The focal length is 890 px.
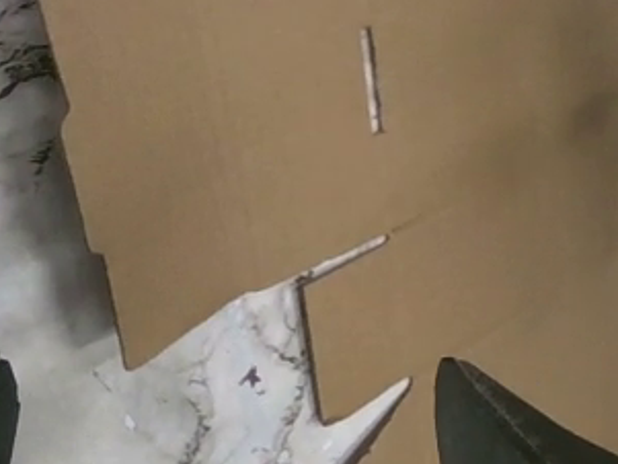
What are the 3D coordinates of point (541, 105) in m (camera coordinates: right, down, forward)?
(0.080, -0.043, 0.313)

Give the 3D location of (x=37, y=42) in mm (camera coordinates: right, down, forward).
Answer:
(-57, -40, 185)

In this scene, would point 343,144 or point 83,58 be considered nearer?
point 83,58

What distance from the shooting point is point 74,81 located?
18.7 cm

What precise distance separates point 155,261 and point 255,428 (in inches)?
2.44

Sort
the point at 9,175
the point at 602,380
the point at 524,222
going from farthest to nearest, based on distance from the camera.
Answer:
the point at 602,380
the point at 524,222
the point at 9,175

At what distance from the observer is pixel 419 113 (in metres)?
0.271

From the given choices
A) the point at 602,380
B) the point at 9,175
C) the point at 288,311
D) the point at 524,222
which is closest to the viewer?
the point at 9,175

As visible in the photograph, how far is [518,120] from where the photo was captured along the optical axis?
0.306m

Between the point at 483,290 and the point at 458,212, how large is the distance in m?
0.032

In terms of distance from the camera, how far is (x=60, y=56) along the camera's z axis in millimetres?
183

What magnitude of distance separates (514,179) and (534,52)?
1.70 inches

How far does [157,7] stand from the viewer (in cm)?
19.9

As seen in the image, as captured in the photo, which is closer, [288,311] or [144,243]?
[144,243]

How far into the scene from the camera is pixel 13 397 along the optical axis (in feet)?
0.478

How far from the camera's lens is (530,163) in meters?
0.314

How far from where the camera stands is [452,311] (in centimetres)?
29.3

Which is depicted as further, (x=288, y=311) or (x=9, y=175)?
(x=288, y=311)

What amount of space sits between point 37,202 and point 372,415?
0.131 meters

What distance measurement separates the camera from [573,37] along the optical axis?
32.3 centimetres

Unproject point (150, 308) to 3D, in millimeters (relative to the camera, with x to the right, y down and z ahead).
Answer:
(-37, 18, 204)

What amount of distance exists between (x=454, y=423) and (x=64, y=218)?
3.98 inches

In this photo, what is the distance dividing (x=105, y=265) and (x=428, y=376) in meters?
0.129
